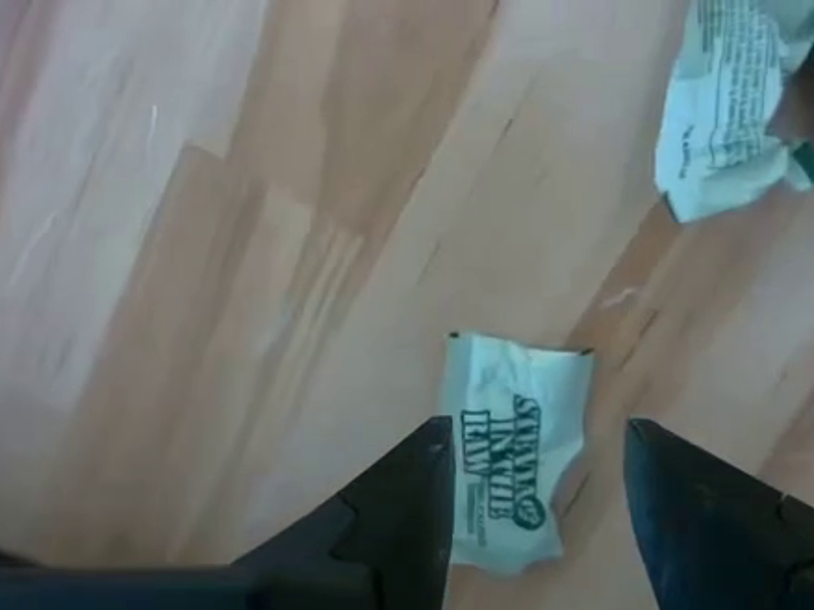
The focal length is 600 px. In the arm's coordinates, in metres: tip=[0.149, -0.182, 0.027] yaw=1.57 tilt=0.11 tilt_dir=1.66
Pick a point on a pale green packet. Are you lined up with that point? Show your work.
Pale green packet: pixel (512, 386)
Where the gripper would land: (523, 393)
Gap right in the picture ≈ -0.002 m
Gap up in the picture ≈ 0.002 m
Picture right, in the arm's axes = (cos(yaw), sin(yaw)) = (cos(1.57), sin(1.57)) = (0.001, 1.000)
Picture up, in the arm's axes = (-sin(yaw), cos(yaw)) = (-1.000, 0.001)
Move = gap right × picture right + gap up × picture up = -0.002 × (0.001, 1.000) + 0.002 × (-1.000, 0.001) = (-0.002, -0.002) m
Target = tip + move = (0.149, -0.182) + (-0.002, -0.002) = (0.147, -0.184) m
Length of the move = √((-0.002)² + (-0.002)²) = 0.003 m
Lined up (within 0.02 m)? 0.003 < 0.02, so yes
